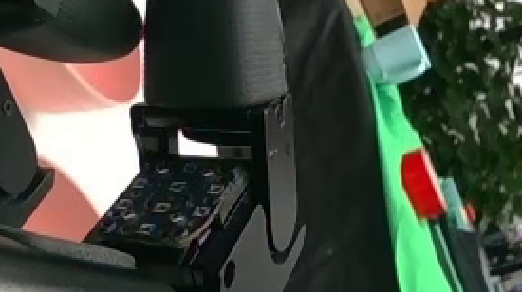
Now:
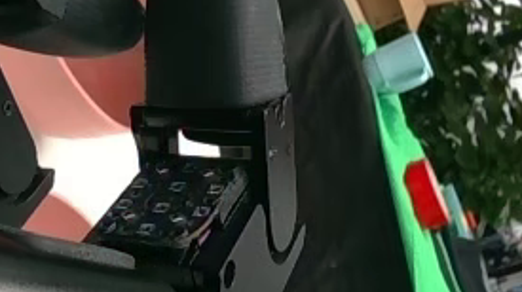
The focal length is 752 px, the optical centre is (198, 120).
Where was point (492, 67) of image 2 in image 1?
[494, 63]
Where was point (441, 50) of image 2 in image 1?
[443, 46]
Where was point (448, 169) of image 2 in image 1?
[450, 165]
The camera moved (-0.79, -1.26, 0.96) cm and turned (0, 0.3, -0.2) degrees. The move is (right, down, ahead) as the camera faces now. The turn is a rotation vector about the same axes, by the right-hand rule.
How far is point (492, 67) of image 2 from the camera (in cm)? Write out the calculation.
Same point in image 1: (494, 63)
Lens distortion: small
With the camera's turn undone = (494, 63) rotated by (0, -0.3, 0.2) degrees = (490, 64)
Parallax in y = 64 − 67 = -3 px, too small to triangulate
Depth by eye ≈ 387.1 cm
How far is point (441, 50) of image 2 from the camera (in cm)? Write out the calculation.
Same point in image 1: (443, 46)
Lens distortion: small
With the camera's turn undone = (443, 46) rotated by (0, -0.3, 0.2) degrees = (439, 47)
Parallax in y = 47 − 50 = -3 px, too small to triangulate
Depth by eye ≈ 380.9 cm
